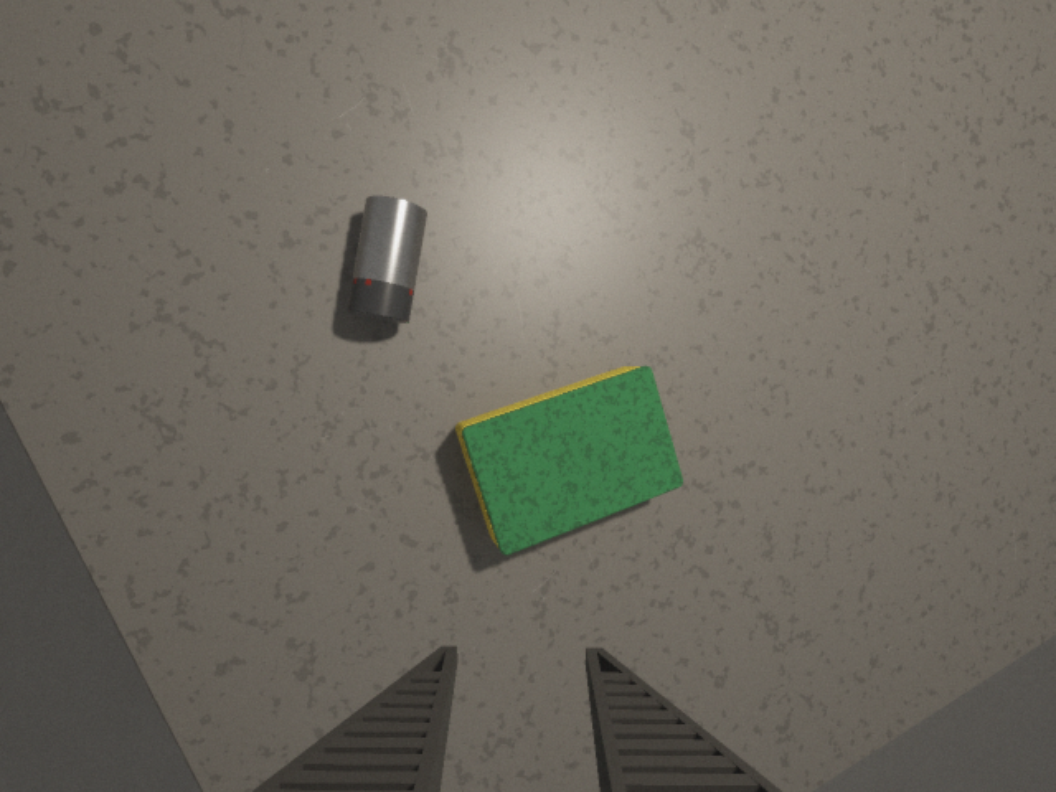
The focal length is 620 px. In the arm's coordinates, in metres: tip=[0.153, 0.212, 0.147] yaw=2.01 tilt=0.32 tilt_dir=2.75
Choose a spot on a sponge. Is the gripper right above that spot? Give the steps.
Sponge: at (570, 456)
Where the gripper would land: (431, 481)
Gap right in the picture ≈ 0.074 m
Gap up in the picture ≈ 0.018 m
Picture right, in the arm's axes = (cos(yaw), sin(yaw)) = (cos(2.01), sin(2.01)) = (-0.425, 0.905)
Picture up, in the arm's axes = (-sin(yaw), cos(yaw)) = (-0.905, -0.425)
Move = gap right × picture right + gap up × picture up = 0.074 × (-0.425, 0.905) + 0.018 × (-0.905, -0.425) = (-0.048, 0.059) m
Target = tip + move = (0.153, 0.212) + (-0.048, 0.059) = (0.105, 0.271) m
Distance to move = √((-0.048)² + 0.059²) = 0.076 m
Lined up (within 0.02 m)? 0.076 ≥ 0.02, so no
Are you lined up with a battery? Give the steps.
Battery: at (386, 259)
Where the gripper would land: (431, 481)
Gap right in the picture ≈ -0.027 m
Gap up in the picture ≈ 0.122 m
Picture right, in the arm's axes = (cos(yaw), sin(yaw)) = (cos(2.01), sin(2.01)) = (-0.425, 0.905)
Picture up, in the arm's axes = (-sin(yaw), cos(yaw)) = (-0.905, -0.425)
Move = gap right × picture right + gap up × picture up = -0.027 × (-0.425, 0.905) + 0.122 × (-0.905, -0.425) = (-0.099, -0.076) m
Target = tip + move = (0.153, 0.212) + (-0.099, -0.076) = (0.054, 0.136) m
Distance to move = √((-0.099)² + (-0.076)²) = 0.125 m
Lined up (within 0.02 m)? 0.125 ≥ 0.02, so no
